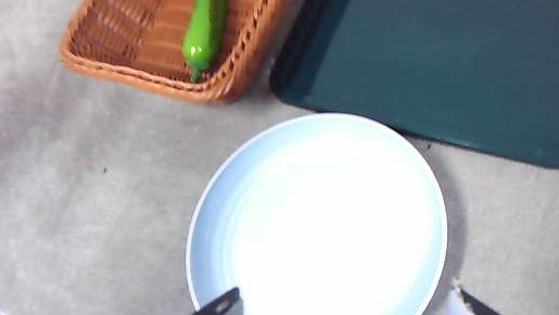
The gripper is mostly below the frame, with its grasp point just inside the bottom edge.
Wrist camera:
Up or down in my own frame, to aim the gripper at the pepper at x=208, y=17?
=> up
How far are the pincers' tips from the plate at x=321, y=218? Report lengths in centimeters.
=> ~25.2 cm
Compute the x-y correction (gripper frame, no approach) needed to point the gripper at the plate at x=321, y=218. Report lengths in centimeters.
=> left 1.9 cm / down 7.6 cm
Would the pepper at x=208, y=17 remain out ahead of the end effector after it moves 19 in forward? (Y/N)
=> N
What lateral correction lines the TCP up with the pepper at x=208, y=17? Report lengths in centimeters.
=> left 12.2 cm
